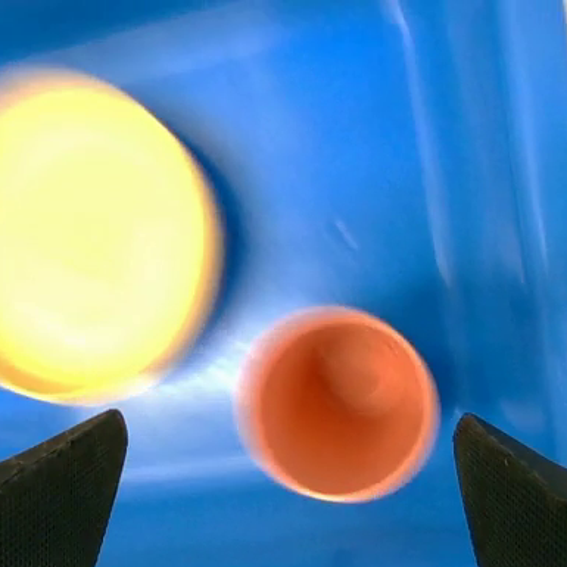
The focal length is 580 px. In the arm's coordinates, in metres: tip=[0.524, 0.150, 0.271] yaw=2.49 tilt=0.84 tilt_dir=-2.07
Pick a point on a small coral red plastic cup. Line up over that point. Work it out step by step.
Small coral red plastic cup: pixel (337, 398)
Where the gripper would land: (356, 368)
Offset right in the picture ≈ -0.011 m
Offset up in the picture ≈ -0.018 m
Picture right, in the arm's axes = (cos(yaw), sin(yaw)) = (cos(2.49), sin(2.49)) = (-0.795, 0.606)
Picture up, in the arm's axes = (-sin(yaw), cos(yaw)) = (-0.606, -0.795)
Move = offset right × picture right + offset up × picture up = -0.011 × (-0.795, 0.606) + (-0.018) × (-0.606, -0.795) = (0.020, 0.008) m
Goal = tip + move = (0.524, 0.150) + (0.020, 0.008) = (0.544, 0.158) m
Distance to move = √(0.020² + 0.008²) = 0.022 m
Lined up before moving (within 0.02 m)? 0.022 ≥ 0.02, so no
